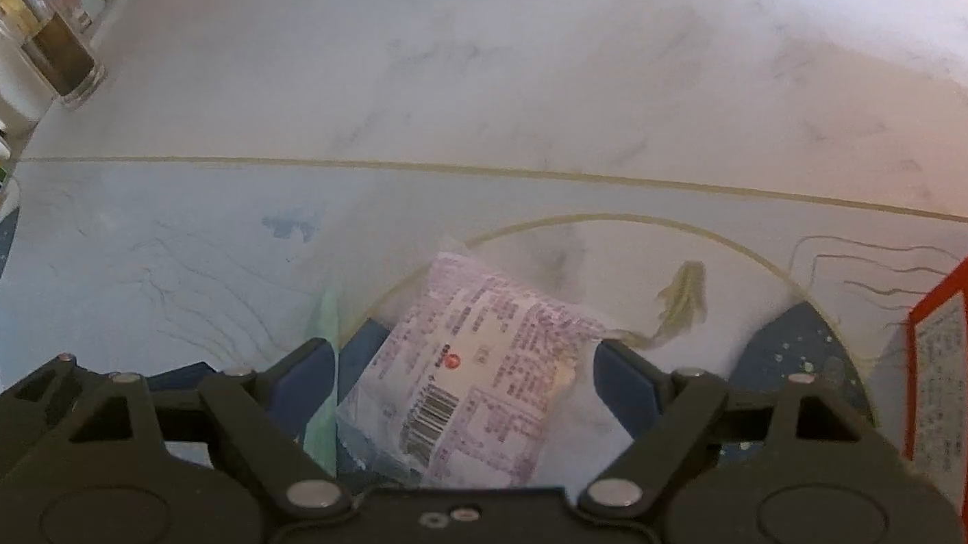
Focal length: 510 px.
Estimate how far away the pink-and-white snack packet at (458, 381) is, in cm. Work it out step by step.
Real size ≈ 6.1 cm
Edges: (383, 343), (548, 426)
Apparent size = √((548 - 383)² + (426 - 343)²) = 185 px
Depth = focal length · real size / apparent size = 510 · 6.1 / 185 = 16.8 cm
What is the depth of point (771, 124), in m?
0.233
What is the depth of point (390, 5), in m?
0.348
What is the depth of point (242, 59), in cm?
35.6
